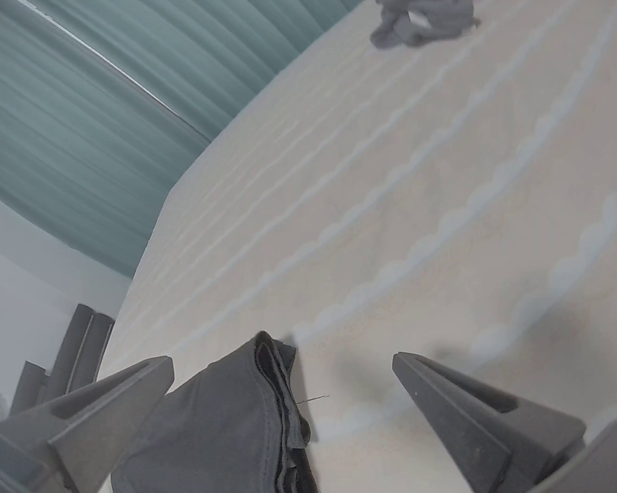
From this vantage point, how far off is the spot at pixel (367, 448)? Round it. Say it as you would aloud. Five inches
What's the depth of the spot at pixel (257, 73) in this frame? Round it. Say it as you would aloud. Forty-eight inches
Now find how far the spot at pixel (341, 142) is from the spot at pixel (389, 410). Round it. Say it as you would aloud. Eleven inches
